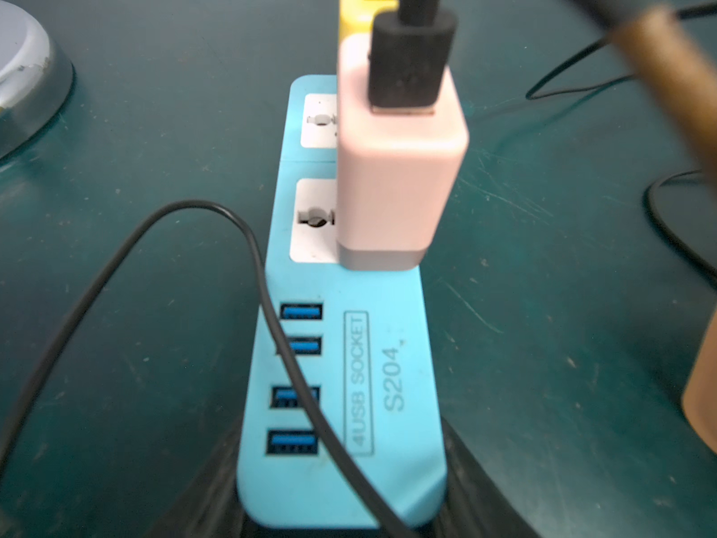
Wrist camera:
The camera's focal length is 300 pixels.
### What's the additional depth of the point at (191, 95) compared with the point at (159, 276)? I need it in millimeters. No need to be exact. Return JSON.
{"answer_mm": 55}

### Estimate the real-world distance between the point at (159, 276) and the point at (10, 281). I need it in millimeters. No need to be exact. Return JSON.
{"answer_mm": 57}

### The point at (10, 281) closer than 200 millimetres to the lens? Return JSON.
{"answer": true}

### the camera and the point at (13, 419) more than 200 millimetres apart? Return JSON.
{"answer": false}

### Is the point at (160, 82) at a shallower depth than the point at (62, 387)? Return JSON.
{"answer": false}

